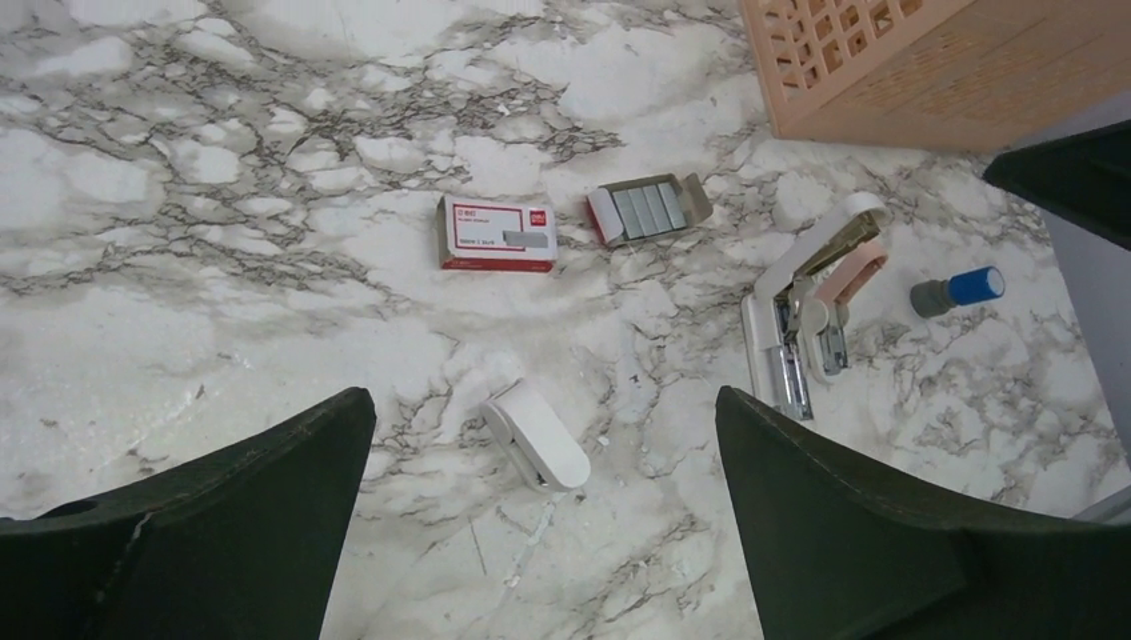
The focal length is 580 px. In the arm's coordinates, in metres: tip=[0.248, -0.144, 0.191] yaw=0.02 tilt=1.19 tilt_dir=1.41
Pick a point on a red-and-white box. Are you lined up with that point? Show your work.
Red-and-white box: at (496, 236)
Spot straight below the gripper: (412, 448)
Offset right in the picture ≈ 0.035 m
Offset up in the picture ≈ 0.120 m
Picture right, in the arm's axes = (cos(yaw), sin(yaw)) = (cos(0.02), sin(0.02)) = (1.000, 0.020)
Picture up, in the arm's axes = (-sin(yaw), cos(yaw)) = (-0.020, 1.000)
Move = offset right * picture right + offset up * picture up = 0.035 * (1.000, 0.020) + 0.120 * (-0.020, 1.000) = (0.033, 0.121) m
Target = tip + move = (0.248, -0.144) + (0.033, 0.121) = (0.281, -0.023) m
Length of the move = sqrt(0.033^2 + 0.121^2) = 0.125 m
Lined up (within 0.02 m)? 0.125 >= 0.02, so no
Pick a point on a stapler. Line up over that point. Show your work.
Stapler: at (795, 307)
Spot straight below the gripper: (412, 448)
Offset right in the picture ≈ 0.243 m
Offset up in the picture ≈ 0.099 m
Picture right, in the arm's axes = (cos(yaw), sin(yaw)) = (cos(0.02), sin(0.02)) = (1.000, 0.020)
Picture up, in the arm's axes = (-sin(yaw), cos(yaw)) = (-0.020, 1.000)
Move = offset right * picture right + offset up * picture up = 0.243 * (1.000, 0.020) + 0.099 * (-0.020, 1.000) = (0.241, 0.104) m
Target = tip + move = (0.248, -0.144) + (0.241, 0.104) = (0.489, -0.040) m
Length of the move = sqrt(0.241^2 + 0.104^2) = 0.262 m
Lined up before moving (within 0.02 m)? 0.262 >= 0.02, so no
